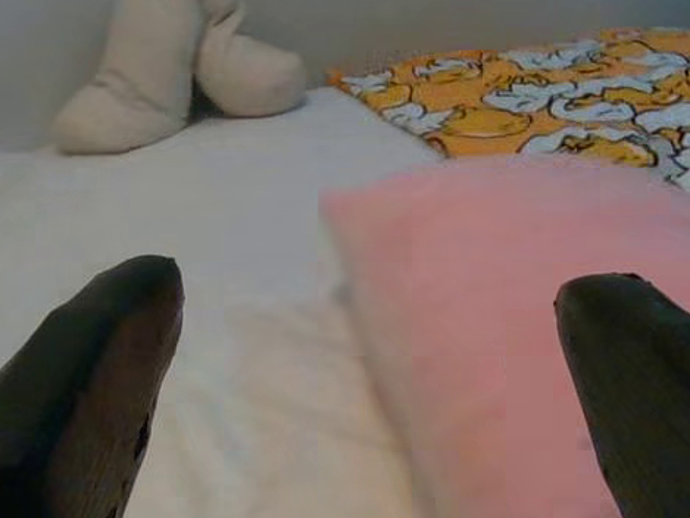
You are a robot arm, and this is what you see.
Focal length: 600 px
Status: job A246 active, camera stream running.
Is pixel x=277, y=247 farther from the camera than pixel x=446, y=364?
Yes.
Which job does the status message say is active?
The active job is A246.
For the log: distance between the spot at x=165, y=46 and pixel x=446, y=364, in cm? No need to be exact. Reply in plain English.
Measured in 3D, the distance from the spot at x=165, y=46 to pixel x=446, y=364 is 93 cm.
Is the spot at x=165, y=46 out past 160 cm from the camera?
No.
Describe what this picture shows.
Two dark gripper fingers reach over a pale, bed-like surface with a soft pink item on the right, a patterned fabric behind it and a beige stuffed-looking object at the back left.
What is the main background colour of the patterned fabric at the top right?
It is orange.
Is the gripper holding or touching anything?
No, the gripper's jaws are open with nothing held between them.
